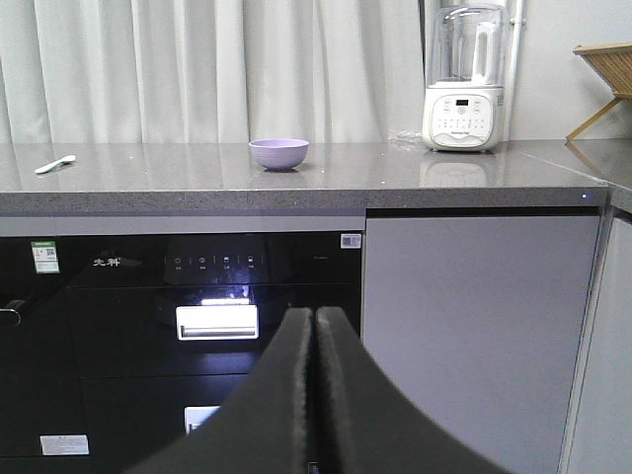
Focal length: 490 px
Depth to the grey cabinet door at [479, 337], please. 104 centimetres
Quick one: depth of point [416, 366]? 106 centimetres
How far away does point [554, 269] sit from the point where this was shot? 99 centimetres
